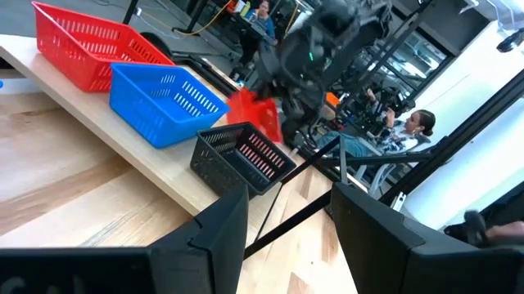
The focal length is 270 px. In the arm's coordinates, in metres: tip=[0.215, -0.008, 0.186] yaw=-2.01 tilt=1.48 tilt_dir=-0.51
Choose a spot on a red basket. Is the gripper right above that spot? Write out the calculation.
Red basket: at (64, 40)
Going straight down, the gripper lands: below the picture
Error right in the picture ≈ -0.220 m
Error up in the picture ≈ 0.237 m
Picture right, in the arm's axes = (cos(yaw), sin(yaw)) = (cos(-2.01), sin(-2.01)) = (-0.425, -0.905)
Picture up, in the arm's axes = (-sin(yaw), cos(yaw)) = (0.905, -0.425)
Move = error right · picture right + error up · picture up = -0.220 · (-0.425, -0.905) + 0.237 · (0.905, -0.425) = (0.308, 0.098) m
New position = tip + move = (0.215, -0.008) + (0.308, 0.098) = (0.523, 0.090) m
Distance to move = √(0.308² + 0.098²) = 0.323 m
Lined up (within 0.02 m)? 0.323 ≥ 0.02, so no
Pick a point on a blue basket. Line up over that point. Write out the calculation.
Blue basket: at (155, 111)
Going straight down, the gripper lands: below the picture
Error right in the picture ≈ -0.090 m
Error up in the picture ≈ 0.208 m
Picture right, in the arm's axes = (cos(yaw), sin(yaw)) = (cos(-2.01), sin(-2.01)) = (-0.425, -0.905)
Picture up, in the arm's axes = (-sin(yaw), cos(yaw)) = (0.905, -0.425)
Move = error right · picture right + error up · picture up = -0.090 · (-0.425, -0.905) + 0.208 · (0.905, -0.425) = (0.226, -0.007) m
New position = tip + move = (0.215, -0.008) + (0.226, -0.007) = (0.441, -0.015) m
Distance to move = √(0.226² + (-0.007)²) = 0.226 m
Lined up already (within 0.02 m)? 0.226 ≥ 0.02, so no
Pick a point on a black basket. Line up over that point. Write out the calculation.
Black basket: at (237, 158)
Going straight down, the gripper lands: below the picture
Error right in the picture ≈ 0.047 m
Error up in the picture ≈ 0.314 m
Picture right, in the arm's axes = (cos(yaw), sin(yaw)) = (cos(-2.01), sin(-2.01)) = (-0.425, -0.905)
Picture up, in the arm's axes = (-sin(yaw), cos(yaw)) = (0.905, -0.425)
Move = error right · picture right + error up · picture up = 0.047 · (-0.425, -0.905) + 0.314 · (0.905, -0.425) = (0.264, -0.176) m
New position = tip + move = (0.215, -0.008) + (0.264, -0.176) = (0.479, -0.184) m
Distance to move = √(0.264² + (-0.176)²) = 0.317 m
Lined up already (within 0.02 m)? 0.317 ≥ 0.02, so no
